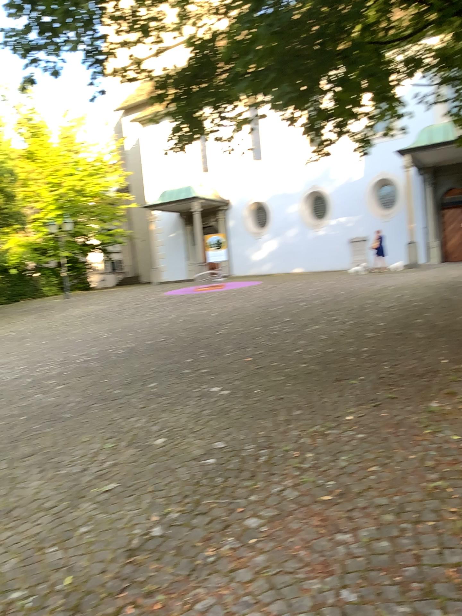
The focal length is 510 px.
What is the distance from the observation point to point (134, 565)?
7.56 feet

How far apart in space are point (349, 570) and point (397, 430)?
1.56 metres

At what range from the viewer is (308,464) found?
3.12 meters

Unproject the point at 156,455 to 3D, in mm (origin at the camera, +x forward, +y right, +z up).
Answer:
(3617, -520, -1086)

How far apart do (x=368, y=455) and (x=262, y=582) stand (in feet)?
4.25

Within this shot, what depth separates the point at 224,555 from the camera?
2.29 meters

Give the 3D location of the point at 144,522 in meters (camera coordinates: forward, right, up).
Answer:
(2.68, -0.45, -1.16)

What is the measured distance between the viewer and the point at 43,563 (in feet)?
7.99

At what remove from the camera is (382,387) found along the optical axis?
181 inches

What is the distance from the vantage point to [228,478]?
307 cm

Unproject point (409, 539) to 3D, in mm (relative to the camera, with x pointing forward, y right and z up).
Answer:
(2211, 775, -1028)

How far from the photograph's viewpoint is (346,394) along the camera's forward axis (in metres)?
4.53

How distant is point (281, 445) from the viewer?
3.50 meters

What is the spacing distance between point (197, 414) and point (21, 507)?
5.64ft

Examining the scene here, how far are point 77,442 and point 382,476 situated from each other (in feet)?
8.04

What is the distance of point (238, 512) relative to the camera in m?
2.65
